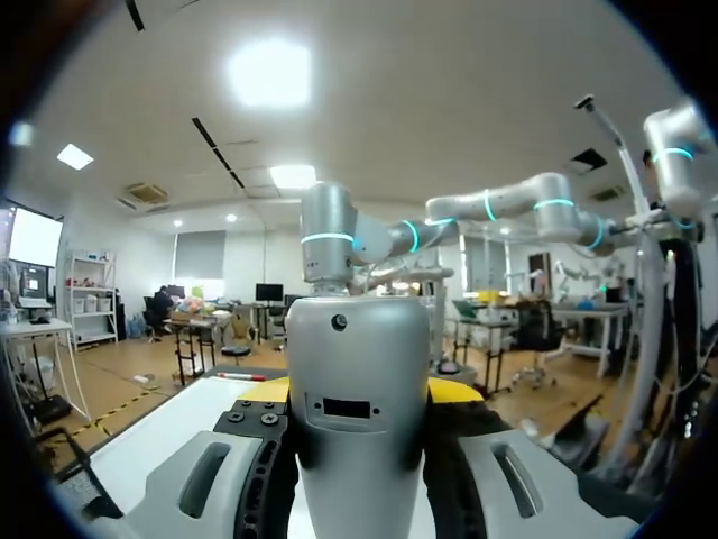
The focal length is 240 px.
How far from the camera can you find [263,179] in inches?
119.53

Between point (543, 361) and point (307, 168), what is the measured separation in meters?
4.220

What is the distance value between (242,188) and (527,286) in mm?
6054

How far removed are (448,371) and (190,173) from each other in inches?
154.17

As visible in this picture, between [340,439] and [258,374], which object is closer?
[340,439]

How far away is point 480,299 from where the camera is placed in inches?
183.60

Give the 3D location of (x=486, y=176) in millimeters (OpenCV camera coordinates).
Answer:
(1778, -1472, 2924)

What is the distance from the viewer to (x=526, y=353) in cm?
303.3

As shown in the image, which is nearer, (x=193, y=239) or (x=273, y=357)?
(x=273, y=357)

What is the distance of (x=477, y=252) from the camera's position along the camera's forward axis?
4.725 meters

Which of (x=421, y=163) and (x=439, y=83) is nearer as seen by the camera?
(x=439, y=83)

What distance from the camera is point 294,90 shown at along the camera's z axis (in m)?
1.411

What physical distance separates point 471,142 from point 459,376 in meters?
2.446

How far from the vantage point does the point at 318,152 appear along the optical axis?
8.265 feet

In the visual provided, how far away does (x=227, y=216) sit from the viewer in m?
3.980

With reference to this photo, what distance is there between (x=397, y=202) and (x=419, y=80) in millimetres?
2717

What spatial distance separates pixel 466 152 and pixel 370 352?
305.3 centimetres

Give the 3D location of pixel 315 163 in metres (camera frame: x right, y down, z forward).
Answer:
(-0.628, -1.476, 2.778)

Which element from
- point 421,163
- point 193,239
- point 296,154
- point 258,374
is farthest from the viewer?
point 193,239

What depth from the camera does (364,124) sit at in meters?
2.031

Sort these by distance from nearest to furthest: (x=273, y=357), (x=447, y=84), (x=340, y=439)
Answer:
(x=340, y=439), (x=447, y=84), (x=273, y=357)

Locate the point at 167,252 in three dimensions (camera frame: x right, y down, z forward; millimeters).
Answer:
(-4465, -582, 4011)

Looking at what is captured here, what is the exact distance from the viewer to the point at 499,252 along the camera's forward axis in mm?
4612
